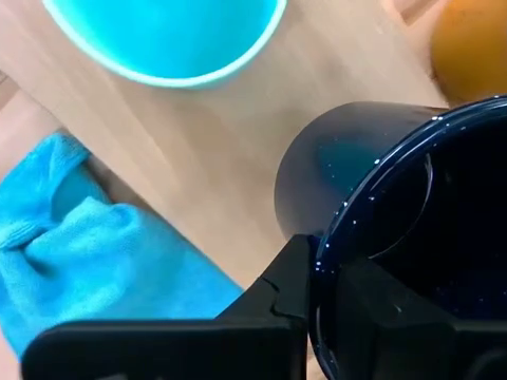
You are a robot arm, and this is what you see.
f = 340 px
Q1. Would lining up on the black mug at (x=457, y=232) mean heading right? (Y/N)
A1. Y.

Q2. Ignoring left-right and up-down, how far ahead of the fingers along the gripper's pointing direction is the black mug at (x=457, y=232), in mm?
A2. 40mm.

